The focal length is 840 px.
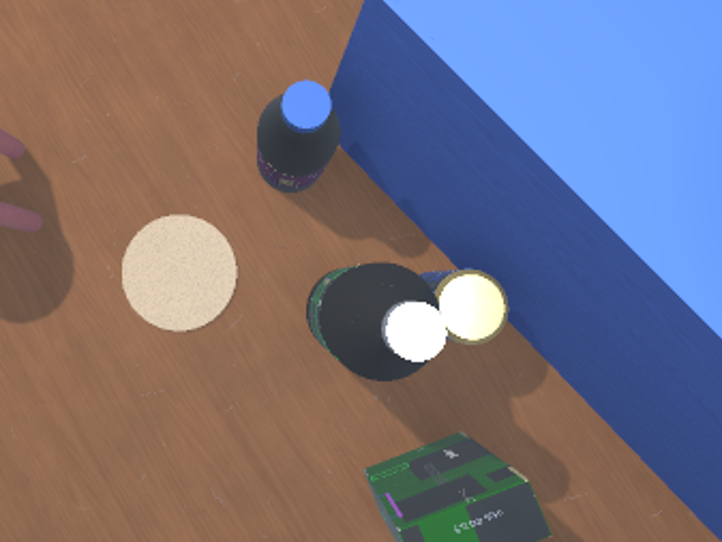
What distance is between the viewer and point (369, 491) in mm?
745

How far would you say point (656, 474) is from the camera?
2.537 ft

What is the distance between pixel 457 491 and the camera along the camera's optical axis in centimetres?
60.4

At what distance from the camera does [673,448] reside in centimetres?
65.6

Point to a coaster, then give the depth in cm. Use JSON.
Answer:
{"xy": [178, 273], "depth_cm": 72.2}

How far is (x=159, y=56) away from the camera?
72.6 centimetres

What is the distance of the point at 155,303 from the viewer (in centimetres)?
71.9

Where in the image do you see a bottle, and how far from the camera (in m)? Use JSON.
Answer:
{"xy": [296, 138], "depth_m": 0.547}

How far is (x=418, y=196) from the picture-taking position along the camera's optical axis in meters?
0.661

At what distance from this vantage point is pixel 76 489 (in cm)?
71.3

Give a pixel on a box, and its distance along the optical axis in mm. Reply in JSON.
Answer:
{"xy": [455, 506], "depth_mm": 576}

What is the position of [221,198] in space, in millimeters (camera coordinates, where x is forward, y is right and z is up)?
(732, -125, 64)

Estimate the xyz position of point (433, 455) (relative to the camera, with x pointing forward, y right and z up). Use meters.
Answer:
(0.711, 0.052, -0.144)
